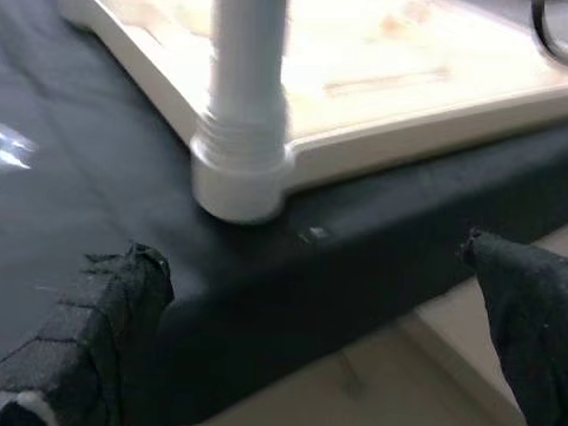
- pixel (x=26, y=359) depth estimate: 6.5 centimeters
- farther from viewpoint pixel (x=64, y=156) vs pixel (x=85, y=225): pixel (x=64, y=156)
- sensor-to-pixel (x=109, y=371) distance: 7.3 centimeters
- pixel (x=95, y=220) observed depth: 22.4 centimeters
